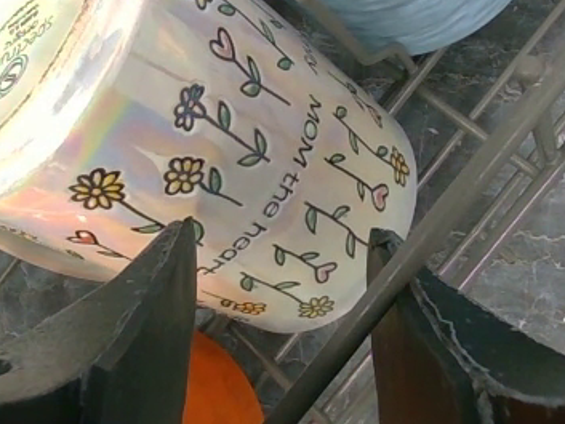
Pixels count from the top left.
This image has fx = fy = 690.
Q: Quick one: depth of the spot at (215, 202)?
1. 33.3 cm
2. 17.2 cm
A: 2. 17.2 cm
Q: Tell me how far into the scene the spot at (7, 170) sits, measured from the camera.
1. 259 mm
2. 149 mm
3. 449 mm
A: 2. 149 mm
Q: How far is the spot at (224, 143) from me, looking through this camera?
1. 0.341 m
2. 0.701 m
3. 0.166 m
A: 3. 0.166 m
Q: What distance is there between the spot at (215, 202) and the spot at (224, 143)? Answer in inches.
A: 0.6 in
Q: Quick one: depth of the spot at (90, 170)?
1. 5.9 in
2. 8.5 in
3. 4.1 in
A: 1. 5.9 in
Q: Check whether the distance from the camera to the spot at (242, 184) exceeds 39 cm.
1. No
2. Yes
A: 1. No
